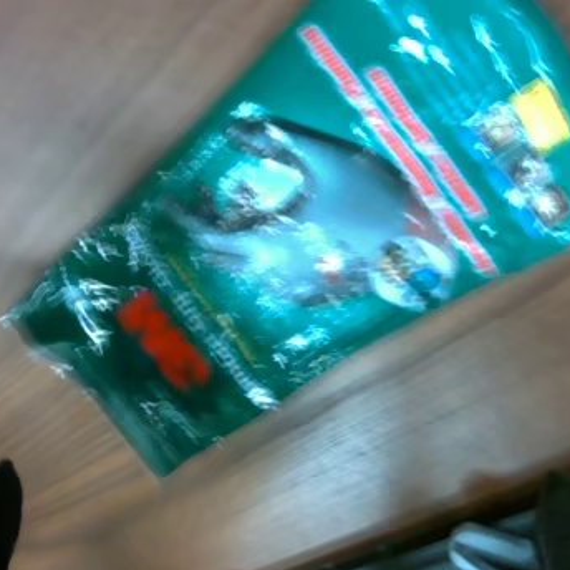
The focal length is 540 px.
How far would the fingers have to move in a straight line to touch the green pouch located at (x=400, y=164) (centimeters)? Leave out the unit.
16.2
